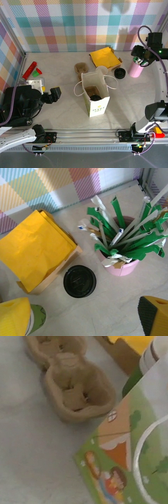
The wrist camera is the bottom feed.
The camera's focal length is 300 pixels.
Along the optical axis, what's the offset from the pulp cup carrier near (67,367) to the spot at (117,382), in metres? 0.099 meters.
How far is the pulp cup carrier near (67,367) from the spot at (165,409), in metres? 0.240 meters.
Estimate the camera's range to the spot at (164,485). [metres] 0.312 meters.
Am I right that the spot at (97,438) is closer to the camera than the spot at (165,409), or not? Nope.
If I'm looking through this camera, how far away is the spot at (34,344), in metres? 0.487 meters.
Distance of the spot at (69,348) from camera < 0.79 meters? Yep.
